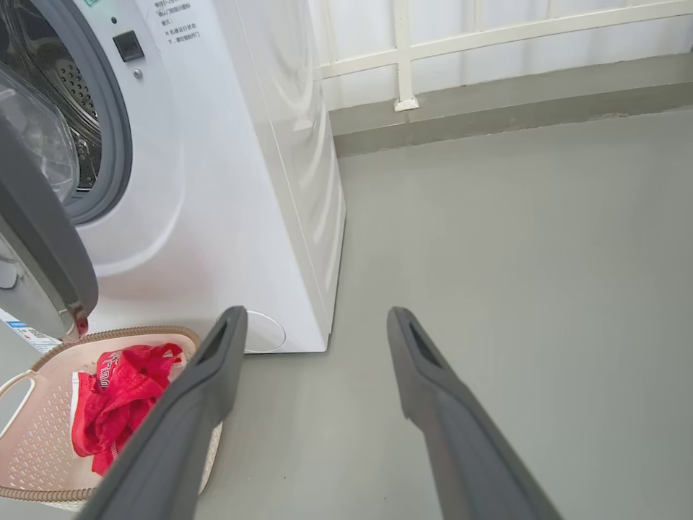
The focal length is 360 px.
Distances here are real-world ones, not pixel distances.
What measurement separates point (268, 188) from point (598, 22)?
117.3 cm

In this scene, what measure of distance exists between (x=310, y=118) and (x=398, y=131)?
58.8 centimetres

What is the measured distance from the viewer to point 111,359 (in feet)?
1.419

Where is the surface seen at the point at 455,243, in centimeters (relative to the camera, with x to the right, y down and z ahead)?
(21.2, -3.1, 72.9)

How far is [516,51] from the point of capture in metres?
1.196

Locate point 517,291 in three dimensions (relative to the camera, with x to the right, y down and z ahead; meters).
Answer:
(0.277, 0.053, 0.607)

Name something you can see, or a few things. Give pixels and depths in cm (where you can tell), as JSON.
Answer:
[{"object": "white washer", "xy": [219, 181], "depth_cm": 35.6}, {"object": "black-rimmed glass door", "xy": [3, 188]}, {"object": "cream basket", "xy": [25, 451], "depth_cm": 40.2}]

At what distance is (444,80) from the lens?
1.249 m

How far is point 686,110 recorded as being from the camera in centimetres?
99.2

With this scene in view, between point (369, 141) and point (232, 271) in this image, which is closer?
point (232, 271)

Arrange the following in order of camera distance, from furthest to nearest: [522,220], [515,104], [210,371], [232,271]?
[515,104], [522,220], [232,271], [210,371]

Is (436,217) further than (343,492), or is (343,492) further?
(436,217)

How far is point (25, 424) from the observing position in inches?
16.34

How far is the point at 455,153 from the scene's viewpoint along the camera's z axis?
1023mm

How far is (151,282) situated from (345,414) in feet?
1.050

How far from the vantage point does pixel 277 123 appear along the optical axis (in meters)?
0.391

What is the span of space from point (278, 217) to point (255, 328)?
7.88 inches

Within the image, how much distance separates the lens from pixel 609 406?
43.9cm
